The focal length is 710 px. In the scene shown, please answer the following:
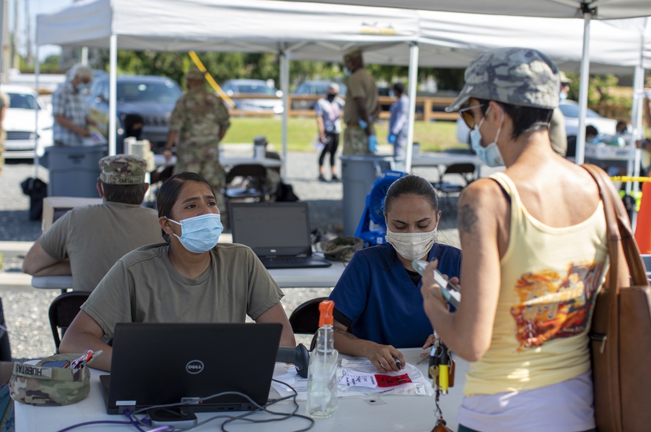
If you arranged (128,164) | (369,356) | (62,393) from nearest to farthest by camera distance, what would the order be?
(62,393) < (369,356) < (128,164)

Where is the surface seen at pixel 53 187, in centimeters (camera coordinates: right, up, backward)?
(-311, 33, -809)

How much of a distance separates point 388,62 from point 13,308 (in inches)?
317

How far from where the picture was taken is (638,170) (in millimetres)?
9852

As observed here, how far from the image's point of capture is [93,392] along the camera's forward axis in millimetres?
2096

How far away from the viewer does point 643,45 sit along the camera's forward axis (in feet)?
24.7

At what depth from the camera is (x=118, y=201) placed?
3.66 meters

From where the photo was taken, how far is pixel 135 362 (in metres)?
1.81

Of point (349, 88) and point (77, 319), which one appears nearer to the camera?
point (77, 319)

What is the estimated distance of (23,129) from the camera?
1464 centimetres

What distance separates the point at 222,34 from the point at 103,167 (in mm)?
3188

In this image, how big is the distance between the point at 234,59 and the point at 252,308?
30.5m

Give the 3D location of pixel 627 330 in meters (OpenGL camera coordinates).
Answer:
(0.66, -0.25, -1.55)

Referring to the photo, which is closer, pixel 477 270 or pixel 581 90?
pixel 477 270

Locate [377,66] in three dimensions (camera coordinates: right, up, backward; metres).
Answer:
(2.19, 6.31, -29.98)

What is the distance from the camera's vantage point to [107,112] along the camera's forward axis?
12.8 metres

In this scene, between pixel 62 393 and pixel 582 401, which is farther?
pixel 62 393

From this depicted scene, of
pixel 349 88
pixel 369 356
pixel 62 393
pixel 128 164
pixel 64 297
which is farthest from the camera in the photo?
pixel 349 88

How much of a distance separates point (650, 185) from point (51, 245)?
10.1 feet

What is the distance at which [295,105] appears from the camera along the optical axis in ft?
90.4

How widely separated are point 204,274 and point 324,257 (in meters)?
1.63

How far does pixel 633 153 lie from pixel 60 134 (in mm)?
7219

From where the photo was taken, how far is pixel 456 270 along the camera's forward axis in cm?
278
